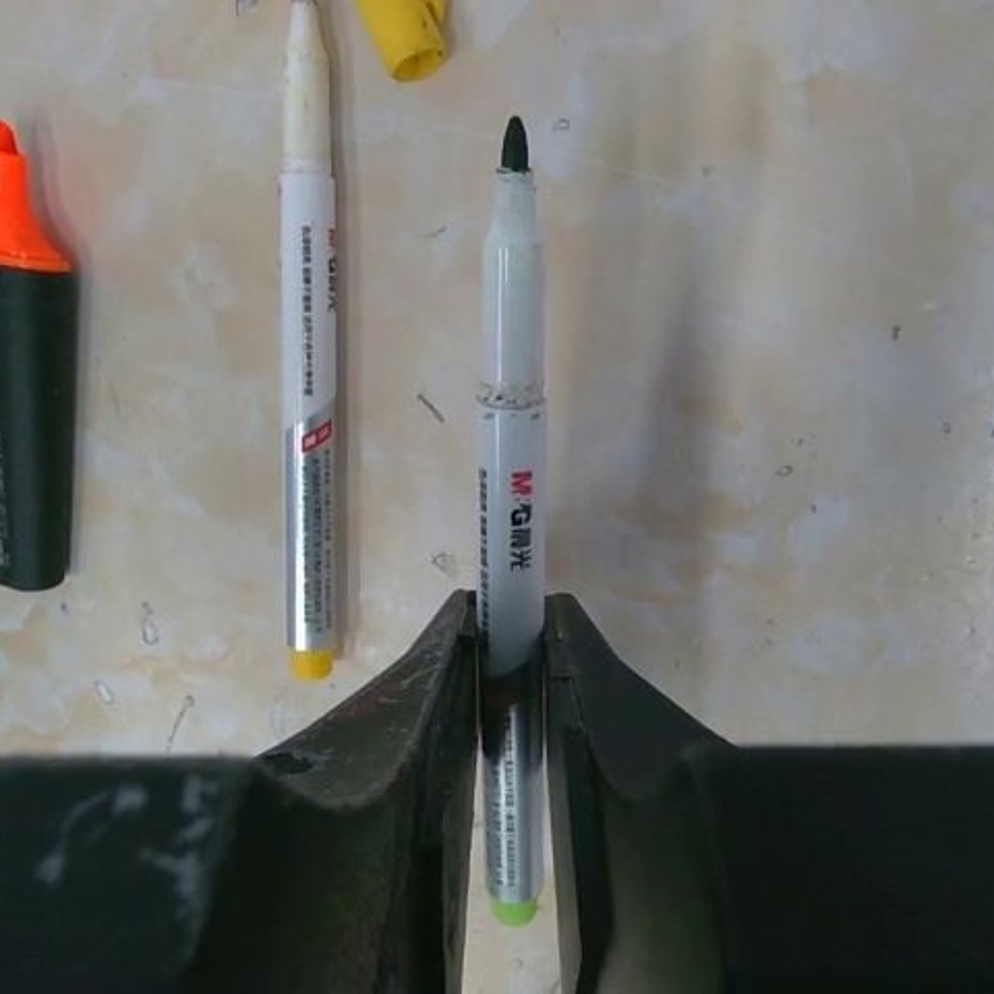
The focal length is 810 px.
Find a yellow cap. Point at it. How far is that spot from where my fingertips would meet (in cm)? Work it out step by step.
Where the fingertips would meet: at (515, 614), depth ≈ 14.9 cm
Yellow cap: at (408, 50), depth ≈ 13.5 cm
Forward = object depth - fingertip depth = 13.5 - 14.9 = -1.4 cm
Right of the fingertips ≈ -1.8 cm
Down from the fingertips ≈ -9.6 cm
Total distance = sqrt(forward^2 + right^2 + down^2) = sqrt((-1.4)^2 + (-1.8)^2 + (-9.6)^2) = 9.9 cm
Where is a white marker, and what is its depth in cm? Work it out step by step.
Pixel: (309, 239)
Edge pixels: (282, 339), (336, 339)
Size in the image = 336 - 282 = 54 px
Real size ≈ 1.0 cm
Depth = focal length * real size / size in the image = 810 * 1.0 / 54 = 15.0 cm
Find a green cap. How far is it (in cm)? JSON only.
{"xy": [510, 912], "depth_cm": 14.3}
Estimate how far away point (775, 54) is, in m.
0.13
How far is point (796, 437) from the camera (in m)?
0.14
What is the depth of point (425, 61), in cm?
14.3
